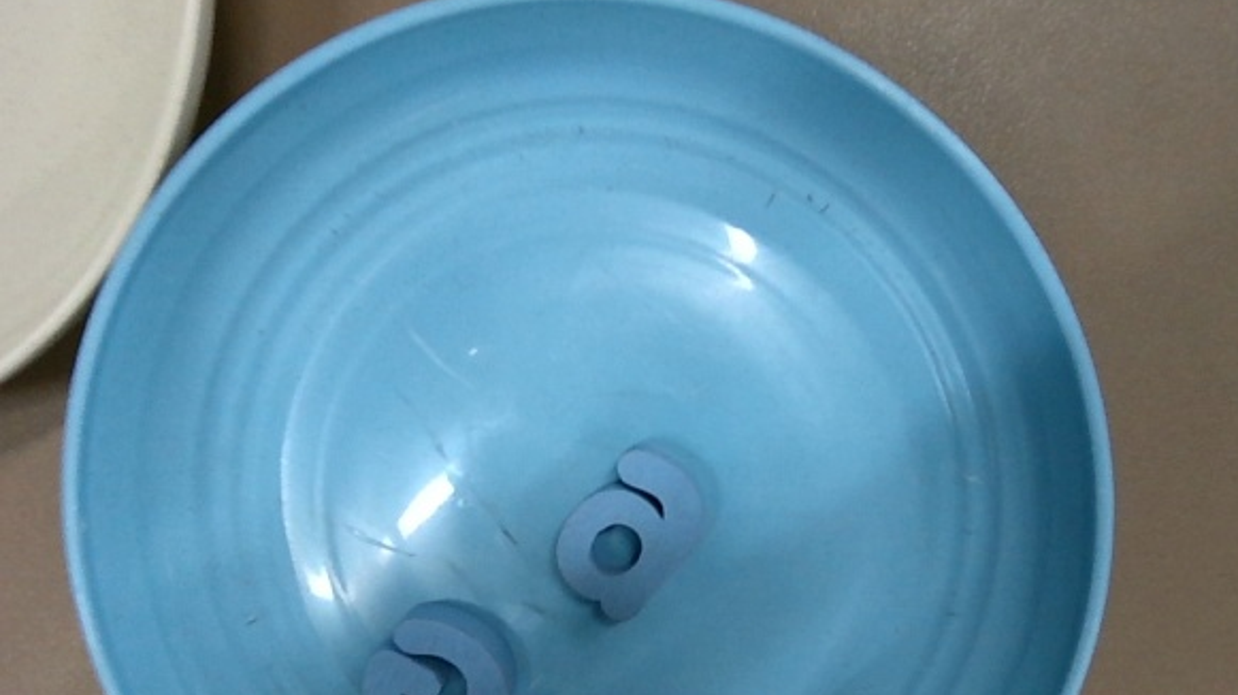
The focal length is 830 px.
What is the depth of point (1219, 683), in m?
0.183
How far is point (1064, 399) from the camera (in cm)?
15.2
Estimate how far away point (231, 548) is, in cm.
17.5
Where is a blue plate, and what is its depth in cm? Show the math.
Position in the image: (533, 231)
Endpoints: (100, 301), (1095, 638)
Size in pixels = √((1095 - 100)² + (638 - 301)²) = 1051 px
Real size ≈ 19.4 cm
Depth = focal length · real size / size in pixels = 830 · 19.4 / 1051 = 15.3 cm
